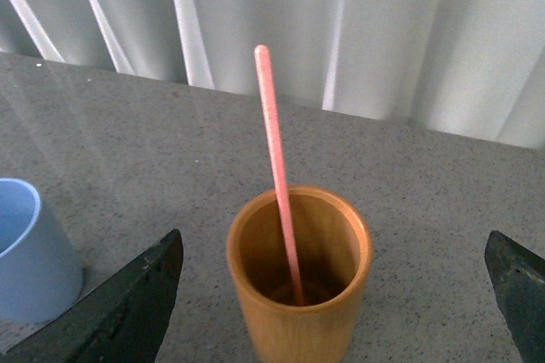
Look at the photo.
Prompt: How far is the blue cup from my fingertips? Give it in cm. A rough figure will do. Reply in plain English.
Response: Roughly 25 cm.

